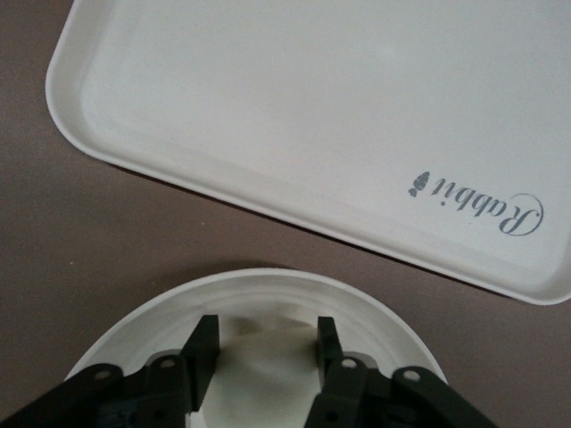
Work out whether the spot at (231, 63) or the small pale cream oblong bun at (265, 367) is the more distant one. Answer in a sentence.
The spot at (231, 63) is more distant.
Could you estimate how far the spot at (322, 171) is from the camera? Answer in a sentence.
It's 18.4 cm away.
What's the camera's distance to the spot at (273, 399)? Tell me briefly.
13.8 cm or so.
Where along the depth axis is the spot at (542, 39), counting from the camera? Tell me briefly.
Depth: 20.8 cm.
